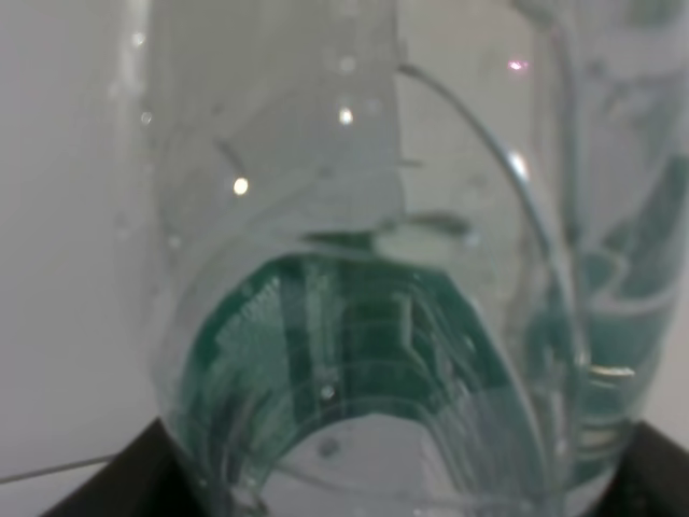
The surface at <61, 111> has a depth from the camera of 0.200 meters.
The surface at <117, 354> has a depth from the camera of 0.217 meters.
The surface at <101, 322> has a depth from the camera of 0.214 meters.
The surface at <33, 195> has a depth from the camera of 0.203 meters.
